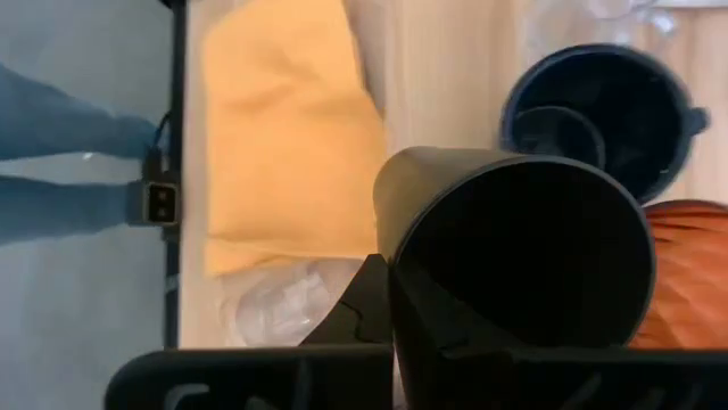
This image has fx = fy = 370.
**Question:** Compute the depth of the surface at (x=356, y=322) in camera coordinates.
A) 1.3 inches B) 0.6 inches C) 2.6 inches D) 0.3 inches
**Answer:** C) 2.6 inches

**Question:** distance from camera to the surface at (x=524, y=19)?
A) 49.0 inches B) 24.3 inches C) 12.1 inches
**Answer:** C) 12.1 inches

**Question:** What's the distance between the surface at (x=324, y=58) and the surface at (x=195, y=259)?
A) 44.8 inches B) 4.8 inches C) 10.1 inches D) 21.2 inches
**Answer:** C) 10.1 inches

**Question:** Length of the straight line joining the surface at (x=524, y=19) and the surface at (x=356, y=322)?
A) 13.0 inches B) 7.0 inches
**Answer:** A) 13.0 inches

